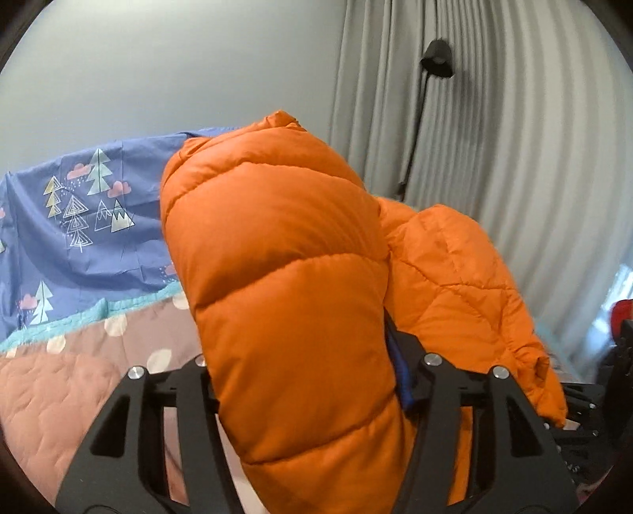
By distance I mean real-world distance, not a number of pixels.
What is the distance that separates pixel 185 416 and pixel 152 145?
2.791 ft

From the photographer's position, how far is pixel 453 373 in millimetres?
65

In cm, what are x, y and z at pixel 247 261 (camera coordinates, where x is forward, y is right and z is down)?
(7.1, -2.1, 0.3)

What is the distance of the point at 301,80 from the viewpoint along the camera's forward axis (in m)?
1.037

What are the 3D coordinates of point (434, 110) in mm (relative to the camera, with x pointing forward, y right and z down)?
(802, 489, -585)

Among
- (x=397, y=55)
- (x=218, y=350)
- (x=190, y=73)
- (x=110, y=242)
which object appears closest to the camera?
(x=218, y=350)

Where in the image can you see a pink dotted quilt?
(59, 391)

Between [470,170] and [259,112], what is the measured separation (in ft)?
3.073

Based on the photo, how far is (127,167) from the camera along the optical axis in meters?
0.560

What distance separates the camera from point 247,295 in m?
0.070

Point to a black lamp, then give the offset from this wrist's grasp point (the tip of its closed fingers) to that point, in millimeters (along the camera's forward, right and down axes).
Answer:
(437,59), offset (436, 418, -697)

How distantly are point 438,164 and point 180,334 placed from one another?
3.432 feet

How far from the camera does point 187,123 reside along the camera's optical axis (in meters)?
0.758

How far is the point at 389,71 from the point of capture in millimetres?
892

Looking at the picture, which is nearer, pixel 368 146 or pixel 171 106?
pixel 171 106

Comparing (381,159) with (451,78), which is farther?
(381,159)

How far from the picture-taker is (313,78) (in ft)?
3.532

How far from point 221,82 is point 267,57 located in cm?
27.7

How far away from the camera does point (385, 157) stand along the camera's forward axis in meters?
1.078

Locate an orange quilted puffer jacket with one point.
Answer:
[276, 253]
